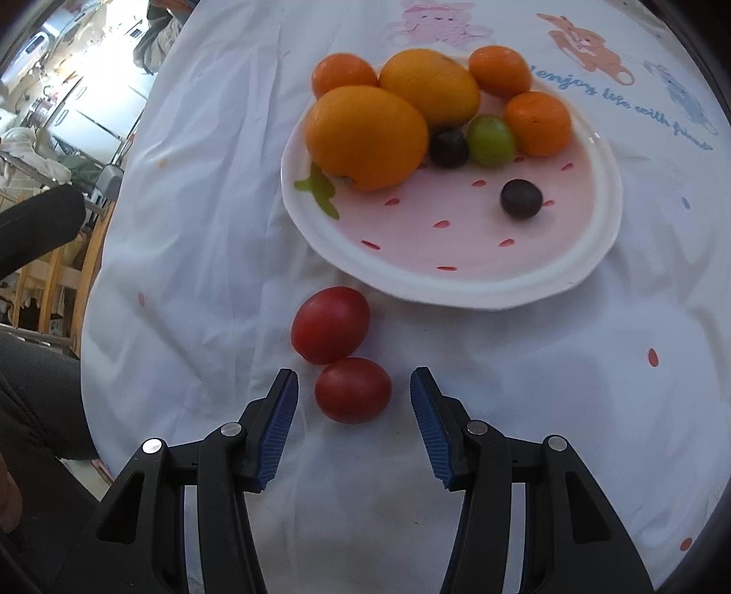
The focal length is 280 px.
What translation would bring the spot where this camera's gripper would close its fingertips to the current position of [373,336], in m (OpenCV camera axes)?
(0.008, -0.021, 0.004)

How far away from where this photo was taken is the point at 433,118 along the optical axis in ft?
0.418

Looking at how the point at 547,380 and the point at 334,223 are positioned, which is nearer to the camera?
the point at 547,380

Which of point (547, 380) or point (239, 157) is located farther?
point (239, 157)

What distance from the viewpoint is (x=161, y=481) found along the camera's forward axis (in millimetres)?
50

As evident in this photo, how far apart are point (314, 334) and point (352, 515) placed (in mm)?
90

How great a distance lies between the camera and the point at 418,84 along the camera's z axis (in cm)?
11.5

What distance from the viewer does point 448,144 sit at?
131mm

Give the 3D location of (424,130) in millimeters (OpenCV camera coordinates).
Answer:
(35, -86, 119)

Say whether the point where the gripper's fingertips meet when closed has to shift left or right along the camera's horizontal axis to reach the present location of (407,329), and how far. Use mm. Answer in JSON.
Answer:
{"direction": "right", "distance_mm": 24}

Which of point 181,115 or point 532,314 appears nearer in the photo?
point 532,314

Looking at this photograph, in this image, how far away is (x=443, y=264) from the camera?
0.411ft

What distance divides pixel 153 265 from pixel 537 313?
0.233m

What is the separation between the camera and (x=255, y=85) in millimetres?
191

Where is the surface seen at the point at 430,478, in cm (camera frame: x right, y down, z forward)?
(3.4, 7.7, 10.4)

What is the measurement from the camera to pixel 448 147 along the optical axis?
132 mm

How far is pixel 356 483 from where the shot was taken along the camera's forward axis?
112 millimetres

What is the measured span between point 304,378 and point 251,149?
16.0 centimetres

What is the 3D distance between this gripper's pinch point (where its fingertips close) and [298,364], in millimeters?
32

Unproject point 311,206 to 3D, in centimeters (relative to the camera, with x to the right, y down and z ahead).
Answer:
(-2.2, -5.1, 13.9)

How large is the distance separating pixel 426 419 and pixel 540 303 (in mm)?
72

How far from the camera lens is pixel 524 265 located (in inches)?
4.38

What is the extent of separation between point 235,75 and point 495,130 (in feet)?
0.837

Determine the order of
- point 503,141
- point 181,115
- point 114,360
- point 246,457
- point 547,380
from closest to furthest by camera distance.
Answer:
point 246,457
point 547,380
point 503,141
point 114,360
point 181,115

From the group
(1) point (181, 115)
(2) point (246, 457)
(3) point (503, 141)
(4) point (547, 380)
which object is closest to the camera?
(2) point (246, 457)

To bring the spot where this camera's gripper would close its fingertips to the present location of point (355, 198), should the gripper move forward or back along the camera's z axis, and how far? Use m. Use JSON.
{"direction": "forward", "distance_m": 0.024}

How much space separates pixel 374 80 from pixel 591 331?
0.584 feet
